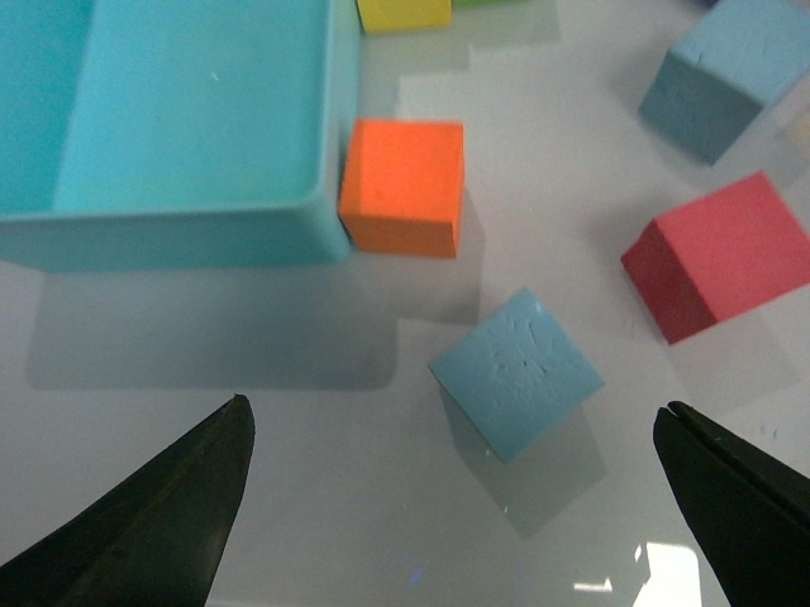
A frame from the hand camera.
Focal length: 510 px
Shift the hand to face the mid-table blue block at (x=728, y=70): how much over and up or down in cm?
16.1 to the right, 4.7 up

How far must I push the gripper forward so the fingertips line up with the mid-table blue block at (x=728, y=70) in cm? Leave out the unit.
21.2

